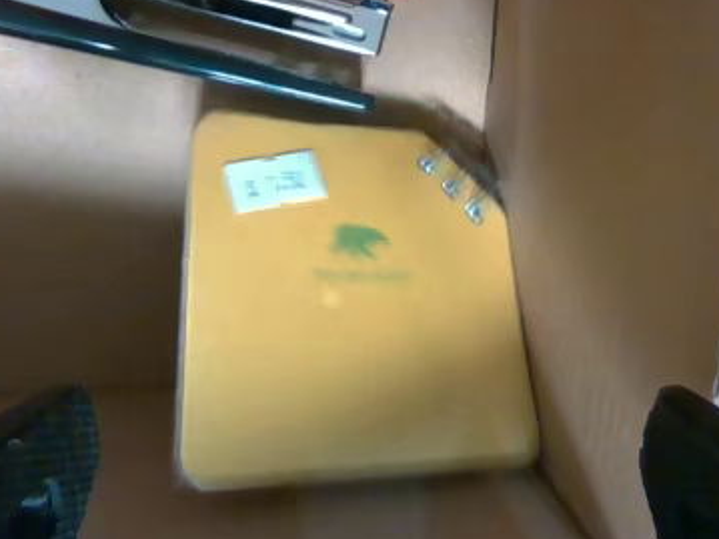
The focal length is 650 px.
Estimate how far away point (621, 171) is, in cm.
11.6
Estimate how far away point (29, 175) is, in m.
0.165
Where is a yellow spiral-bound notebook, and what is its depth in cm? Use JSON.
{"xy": [353, 379], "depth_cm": 14.0}
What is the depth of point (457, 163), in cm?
17.2
